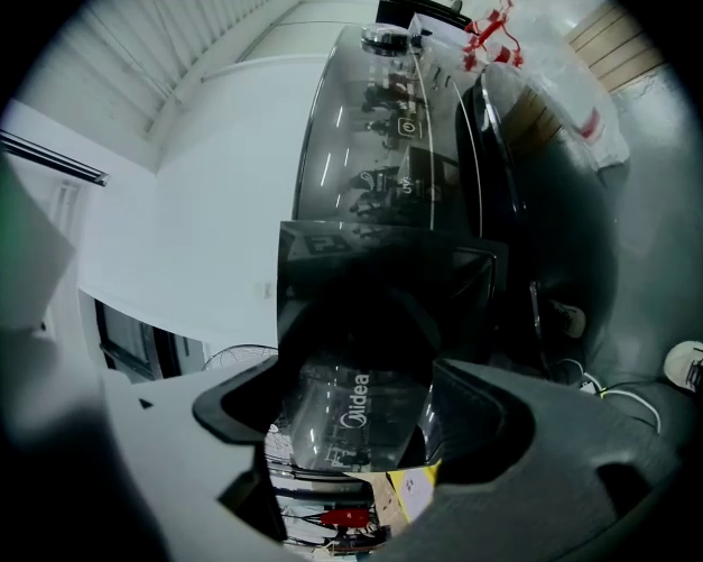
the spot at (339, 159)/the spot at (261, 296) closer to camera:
spot at (339, 159)
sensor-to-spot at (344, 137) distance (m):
0.095
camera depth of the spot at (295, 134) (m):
0.844
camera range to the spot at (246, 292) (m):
0.879
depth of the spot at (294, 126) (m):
0.840
